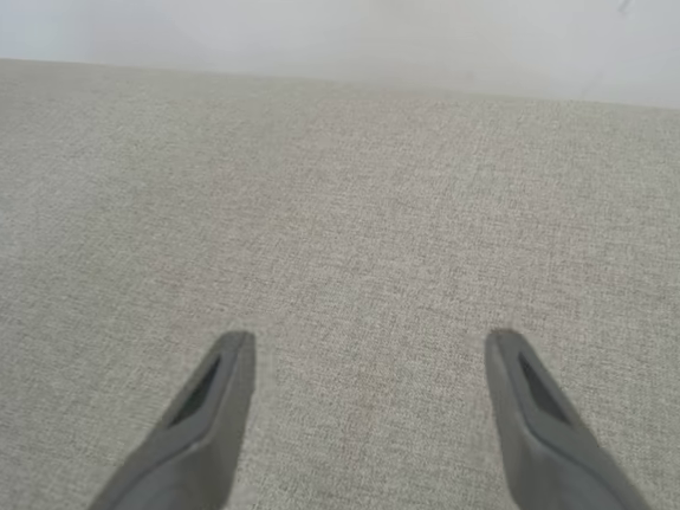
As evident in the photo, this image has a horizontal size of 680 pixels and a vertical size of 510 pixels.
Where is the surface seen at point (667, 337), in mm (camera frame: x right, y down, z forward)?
(113, 29, 191)

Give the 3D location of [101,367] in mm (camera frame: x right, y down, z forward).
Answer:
(-87, 41, 216)

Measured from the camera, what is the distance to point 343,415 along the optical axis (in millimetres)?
188

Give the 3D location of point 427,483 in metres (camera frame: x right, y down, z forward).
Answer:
(0.026, 0.068, 0.168)

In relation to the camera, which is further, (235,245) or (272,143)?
(272,143)

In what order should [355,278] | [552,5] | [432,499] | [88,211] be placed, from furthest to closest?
[552,5] → [88,211] → [355,278] → [432,499]

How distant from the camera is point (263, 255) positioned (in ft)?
0.809

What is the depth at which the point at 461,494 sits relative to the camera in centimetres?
16.5

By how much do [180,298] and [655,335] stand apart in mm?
178

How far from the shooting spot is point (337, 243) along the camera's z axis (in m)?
0.245

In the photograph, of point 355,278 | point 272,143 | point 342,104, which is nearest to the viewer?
point 355,278

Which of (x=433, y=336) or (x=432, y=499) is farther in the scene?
(x=433, y=336)

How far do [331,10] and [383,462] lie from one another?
42.6 centimetres

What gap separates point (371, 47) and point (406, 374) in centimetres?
38.7

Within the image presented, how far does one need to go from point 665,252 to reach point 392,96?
0.190 m

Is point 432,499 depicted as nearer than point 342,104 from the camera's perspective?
Yes

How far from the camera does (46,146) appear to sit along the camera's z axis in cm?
34.0

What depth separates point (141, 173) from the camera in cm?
30.4

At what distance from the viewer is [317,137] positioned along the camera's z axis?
31.5 centimetres

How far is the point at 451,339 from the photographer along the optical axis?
0.203 meters

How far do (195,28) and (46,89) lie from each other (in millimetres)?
196

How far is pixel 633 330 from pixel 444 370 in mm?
69

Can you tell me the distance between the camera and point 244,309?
0.741 ft
